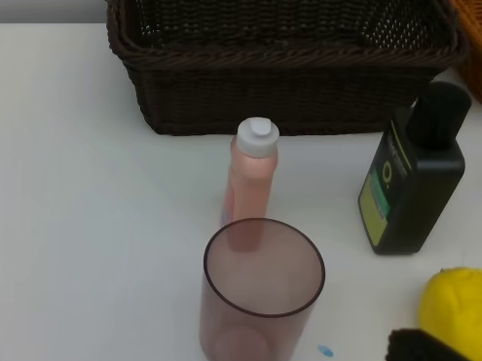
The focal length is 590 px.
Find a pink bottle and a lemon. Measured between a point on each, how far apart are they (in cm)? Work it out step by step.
Pink bottle: pixel (253, 146), depth ≈ 39.2 cm
Lemon: pixel (450, 306), depth ≈ 37.9 cm
Difference across the image ≈ 16.1 cm
Depth difference = 39.2 - 37.9 = 1.3 cm
Straight-line distance = √(difference across the image² + depth difference²) = √(16.1² + 1.3²) = 16.2 cm
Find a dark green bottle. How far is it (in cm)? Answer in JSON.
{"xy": [418, 165], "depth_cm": 38.5}
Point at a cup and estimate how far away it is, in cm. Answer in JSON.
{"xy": [262, 287], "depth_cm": 39.6}
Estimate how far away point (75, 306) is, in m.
0.44
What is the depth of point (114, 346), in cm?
42.0
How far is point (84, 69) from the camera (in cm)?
62.7
